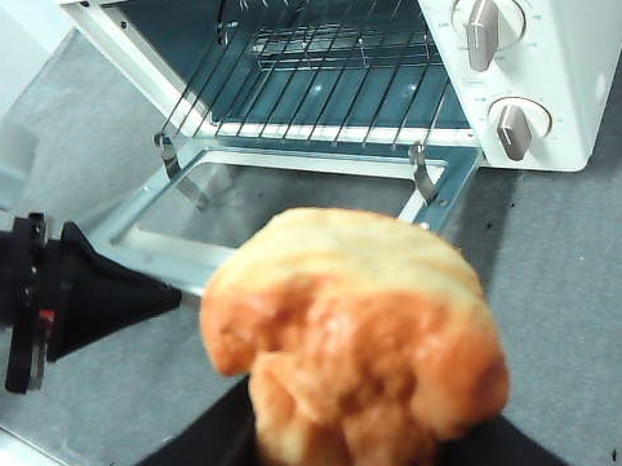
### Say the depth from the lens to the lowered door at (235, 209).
roughly 53.6 cm

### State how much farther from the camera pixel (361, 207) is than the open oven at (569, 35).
roughly 18.2 cm

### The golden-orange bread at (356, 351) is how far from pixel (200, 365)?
roughly 40.1 cm

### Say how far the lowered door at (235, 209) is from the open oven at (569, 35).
roughly 33.0 cm

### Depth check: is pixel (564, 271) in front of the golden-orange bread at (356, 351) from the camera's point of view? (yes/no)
no

